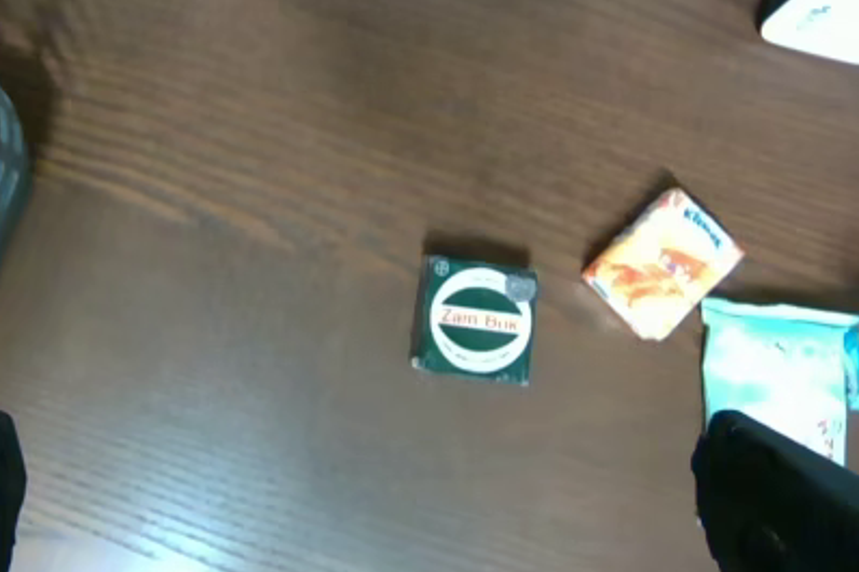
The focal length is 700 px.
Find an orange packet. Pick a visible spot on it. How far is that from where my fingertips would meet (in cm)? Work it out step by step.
Where the fingertips would meet: at (344, 451), depth ≈ 9.5 cm
Orange packet: at (672, 257), depth ≈ 38.9 cm
Ahead = object depth − fingertip depth = 38.9 − 9.5 = 29.4 cm
Right of the fingertips ≈ 18.0 cm
Down from the fingertips ≈ -0.4 cm
Total distance = √(ahead² + right² + down²) = √(29.4² + 18.0² + (-0.4)²) = 34.5 cm
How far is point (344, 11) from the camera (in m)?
0.432
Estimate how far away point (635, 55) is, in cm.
43.8
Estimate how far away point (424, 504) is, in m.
0.392
